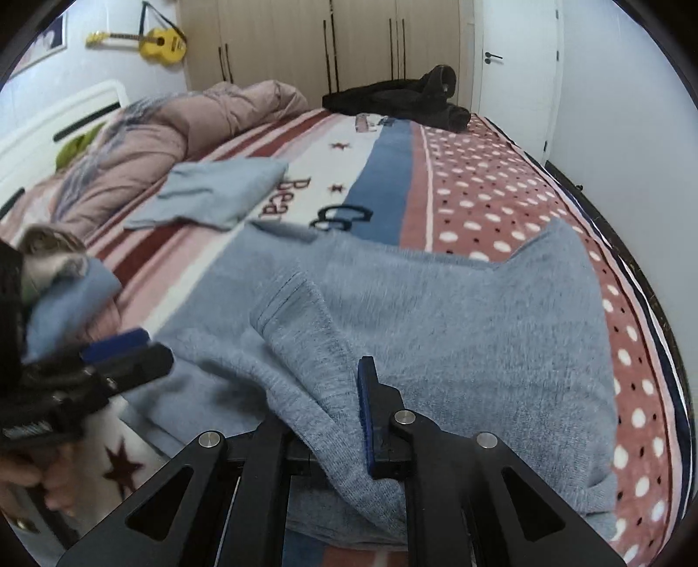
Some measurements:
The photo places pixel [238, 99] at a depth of 69.3 centimeters.
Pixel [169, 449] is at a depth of 10.4 centimeters.
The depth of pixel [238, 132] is 76.0 centimeters.
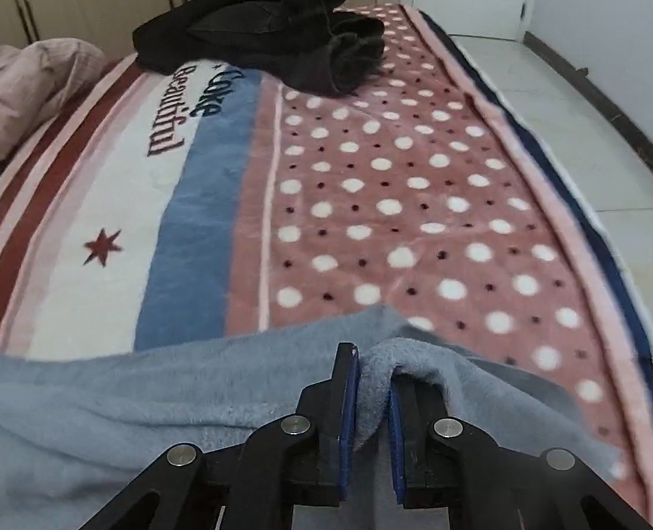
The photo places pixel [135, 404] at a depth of 21.6 centimeters.
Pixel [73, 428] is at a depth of 19.8 centimeters.
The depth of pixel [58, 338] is 26.8 centimeters.
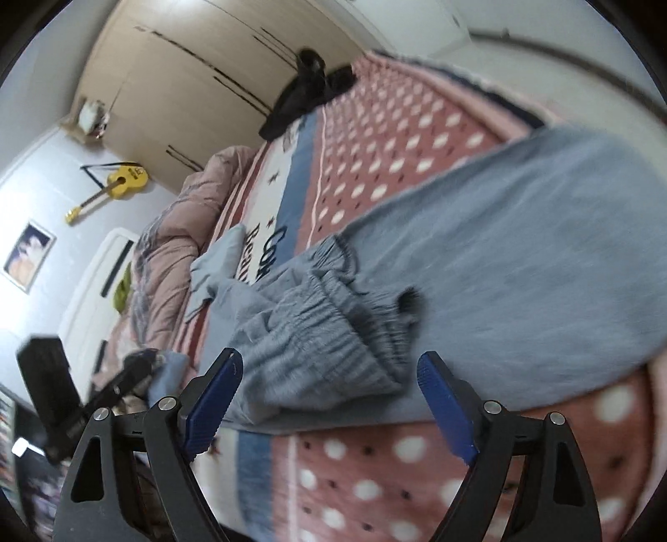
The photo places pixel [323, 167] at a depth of 43.0 centimeters.
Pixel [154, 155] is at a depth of 178.8 centimeters.
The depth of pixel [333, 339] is 13.8 centimeters.
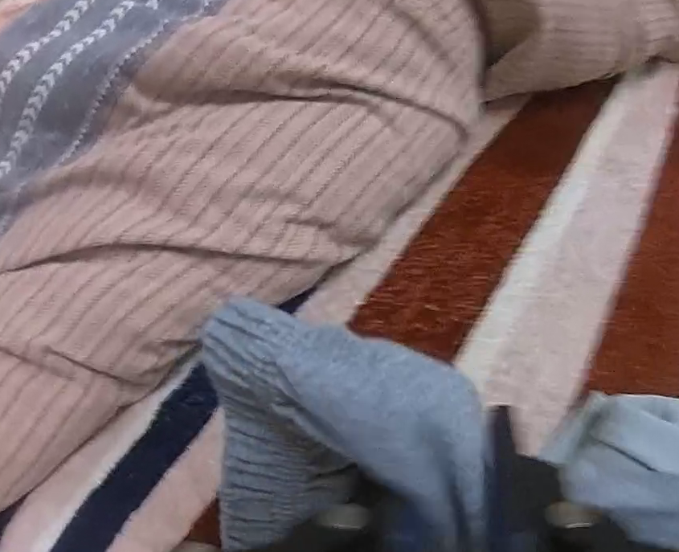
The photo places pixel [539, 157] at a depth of 40.6 centimeters.
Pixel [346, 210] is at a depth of 32.4 centimeters.
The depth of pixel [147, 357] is 28.1 centimeters.
